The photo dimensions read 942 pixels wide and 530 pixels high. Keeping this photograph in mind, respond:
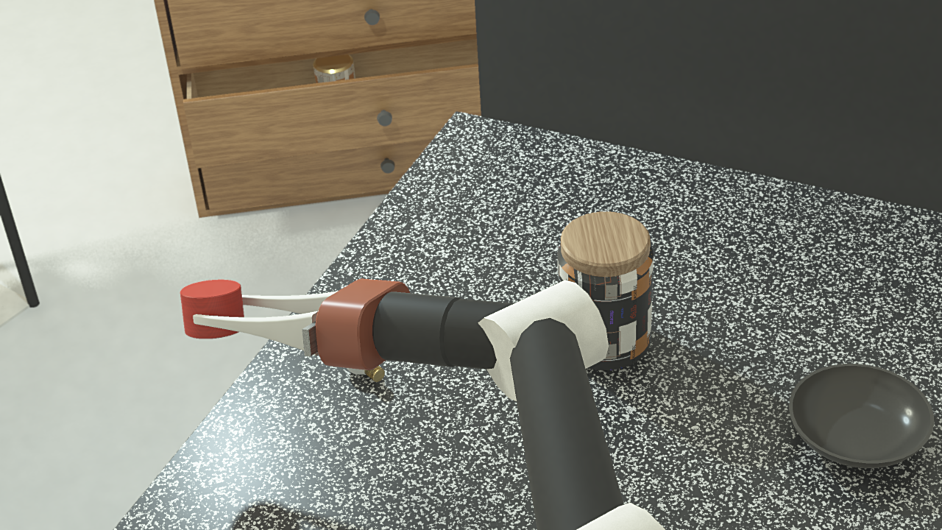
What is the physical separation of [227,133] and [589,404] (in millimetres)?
1796

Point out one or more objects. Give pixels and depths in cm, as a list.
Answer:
- jar (612,280): 129.5 cm
- cylinder (210,304): 122.7 cm

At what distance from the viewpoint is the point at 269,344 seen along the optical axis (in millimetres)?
1419

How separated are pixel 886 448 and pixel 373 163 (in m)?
1.702

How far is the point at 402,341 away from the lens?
1.150m

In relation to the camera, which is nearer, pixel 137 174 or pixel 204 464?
pixel 204 464

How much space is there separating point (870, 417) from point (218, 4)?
1.622m

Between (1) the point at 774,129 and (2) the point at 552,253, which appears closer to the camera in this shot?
(2) the point at 552,253

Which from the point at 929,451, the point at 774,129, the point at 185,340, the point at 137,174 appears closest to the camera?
the point at 929,451

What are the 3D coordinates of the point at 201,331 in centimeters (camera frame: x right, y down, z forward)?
(-22.3, 5.5, 123.5)

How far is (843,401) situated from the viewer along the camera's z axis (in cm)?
131.1

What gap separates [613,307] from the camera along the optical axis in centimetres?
131.1

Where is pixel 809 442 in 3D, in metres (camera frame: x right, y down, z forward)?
(0.282, 0.148, 1.243)

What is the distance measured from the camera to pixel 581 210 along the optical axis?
1558 millimetres

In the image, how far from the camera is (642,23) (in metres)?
1.644

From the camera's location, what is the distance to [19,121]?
10.428 ft

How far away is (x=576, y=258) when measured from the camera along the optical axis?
129.6 cm

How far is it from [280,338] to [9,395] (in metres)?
1.475
